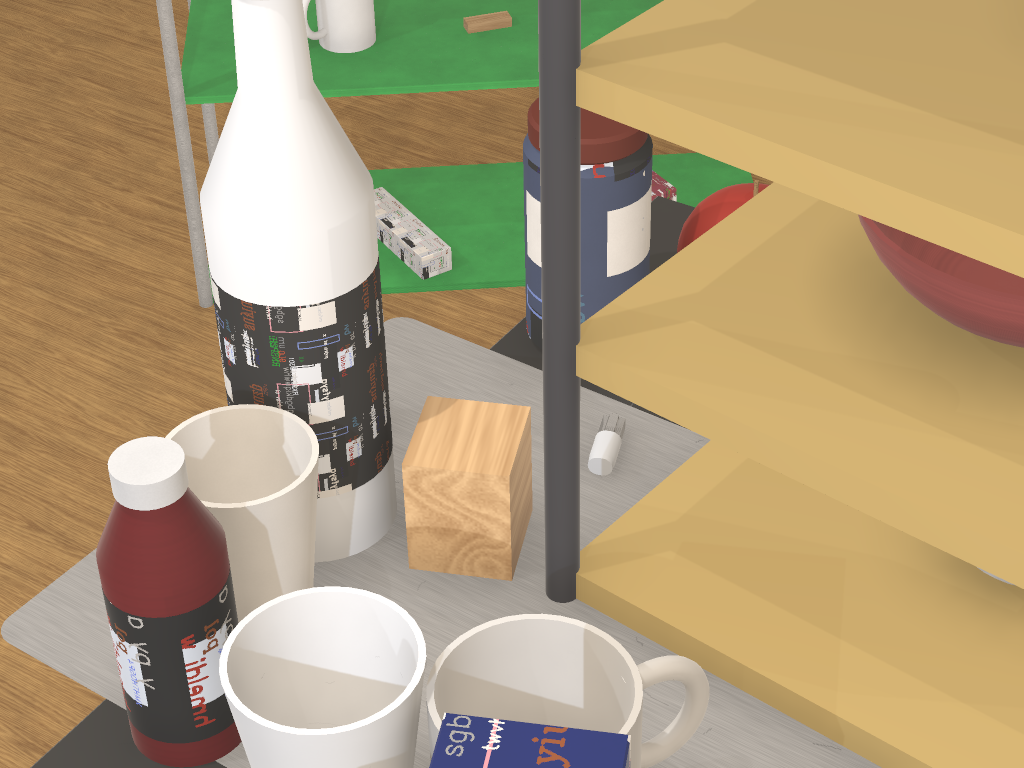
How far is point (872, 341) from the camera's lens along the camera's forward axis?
81.9 centimetres

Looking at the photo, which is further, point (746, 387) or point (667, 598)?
point (667, 598)

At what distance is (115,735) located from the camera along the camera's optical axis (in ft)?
2.781

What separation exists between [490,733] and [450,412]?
31.2cm

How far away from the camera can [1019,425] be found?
0.772 meters

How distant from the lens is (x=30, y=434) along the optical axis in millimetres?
2322

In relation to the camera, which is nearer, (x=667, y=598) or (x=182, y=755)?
(x=182, y=755)

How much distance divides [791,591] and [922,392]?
0.139 meters

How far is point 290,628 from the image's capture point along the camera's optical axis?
0.786 metres

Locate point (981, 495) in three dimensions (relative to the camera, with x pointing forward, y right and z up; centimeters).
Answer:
(73.9, 17.9, -4.2)

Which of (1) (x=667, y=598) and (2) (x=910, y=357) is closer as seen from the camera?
(2) (x=910, y=357)

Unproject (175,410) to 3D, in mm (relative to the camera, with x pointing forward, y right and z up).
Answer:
(2353, -408, -32)

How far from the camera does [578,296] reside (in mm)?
808

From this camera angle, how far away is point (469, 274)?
255.6 centimetres

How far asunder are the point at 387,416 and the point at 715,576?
0.562 feet

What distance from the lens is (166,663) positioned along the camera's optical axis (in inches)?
31.25

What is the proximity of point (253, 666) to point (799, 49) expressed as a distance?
0.325 metres
